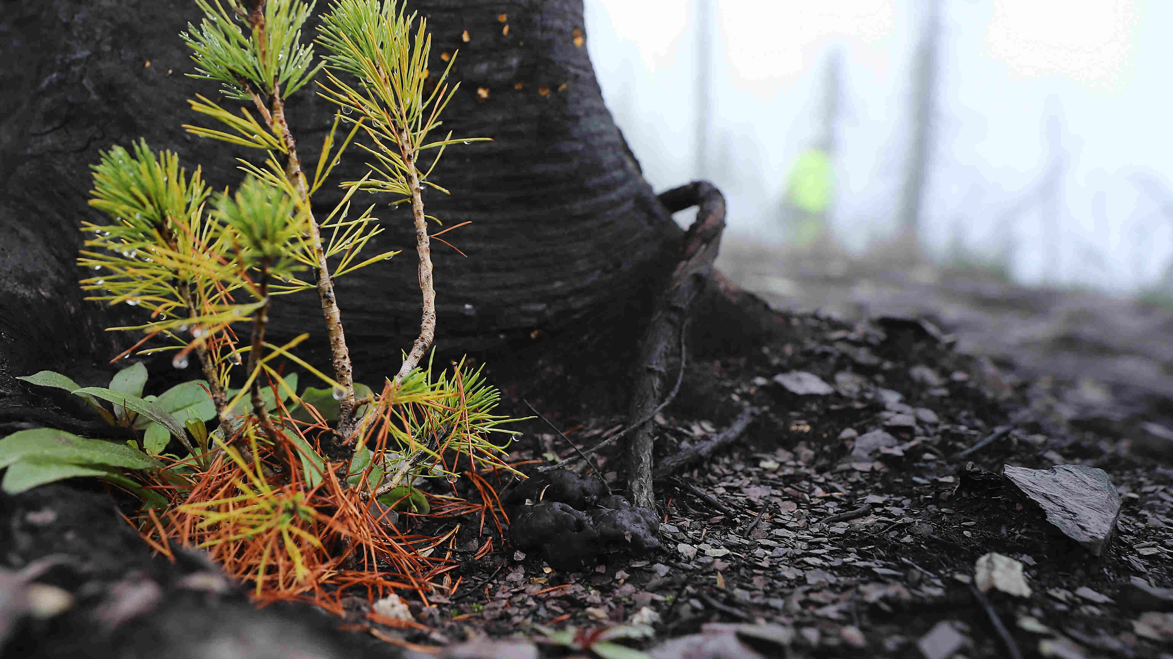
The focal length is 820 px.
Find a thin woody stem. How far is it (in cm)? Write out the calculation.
Location: (322, 271)
Endpoints: (277, 89), (346, 438)
Apparent span = √((346 − 277)² + (438 − 89)²) = 356 px
True span ≈ 14.5 cm
Distance = focal length × true span / apparent span = 820 × 14.5 / 356 = 33.4 cm
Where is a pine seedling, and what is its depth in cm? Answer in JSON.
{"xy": [392, 120], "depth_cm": 37.2}
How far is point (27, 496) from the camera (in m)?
0.290
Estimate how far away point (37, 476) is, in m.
0.292
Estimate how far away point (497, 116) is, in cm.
47.5
